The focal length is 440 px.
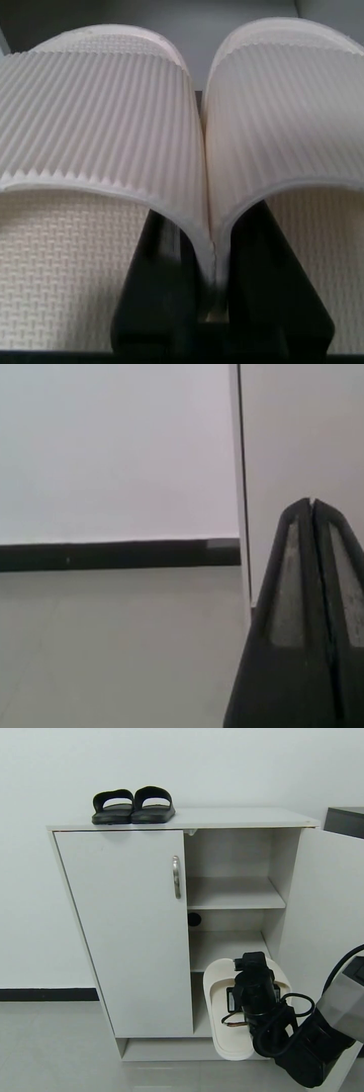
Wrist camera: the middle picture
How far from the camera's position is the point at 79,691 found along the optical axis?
29.04 inches

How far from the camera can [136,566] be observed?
0.911 metres

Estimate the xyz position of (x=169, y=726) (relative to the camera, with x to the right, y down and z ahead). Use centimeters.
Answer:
(-1.6, 26.7, 66.6)

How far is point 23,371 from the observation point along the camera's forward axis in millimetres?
730

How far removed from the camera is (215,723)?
25.57 inches

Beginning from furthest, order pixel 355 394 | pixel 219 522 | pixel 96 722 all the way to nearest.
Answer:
pixel 219 522 → pixel 96 722 → pixel 355 394

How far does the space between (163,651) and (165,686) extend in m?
0.065

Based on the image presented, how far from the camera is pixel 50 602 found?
88.4 centimetres

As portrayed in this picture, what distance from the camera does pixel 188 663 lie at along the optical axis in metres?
0.737

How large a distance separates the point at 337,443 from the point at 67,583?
24.73 inches

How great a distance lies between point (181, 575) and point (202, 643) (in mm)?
164

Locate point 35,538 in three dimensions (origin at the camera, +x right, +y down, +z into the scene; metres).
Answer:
(-0.275, -0.015, 0.911)

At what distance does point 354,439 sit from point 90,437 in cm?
47.2

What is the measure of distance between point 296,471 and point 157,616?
0.431 m

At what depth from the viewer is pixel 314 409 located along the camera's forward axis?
44.3cm

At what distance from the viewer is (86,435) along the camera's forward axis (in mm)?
775

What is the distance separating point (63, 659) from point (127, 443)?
1.254 ft

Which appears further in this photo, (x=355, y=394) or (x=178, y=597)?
(x=178, y=597)

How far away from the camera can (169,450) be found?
768mm

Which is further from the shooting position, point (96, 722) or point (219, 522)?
point (219, 522)

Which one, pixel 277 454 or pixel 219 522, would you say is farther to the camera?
pixel 219 522

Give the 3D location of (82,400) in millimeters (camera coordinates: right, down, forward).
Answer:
(-156, -237, 741)

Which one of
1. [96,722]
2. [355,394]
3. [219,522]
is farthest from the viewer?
[219,522]
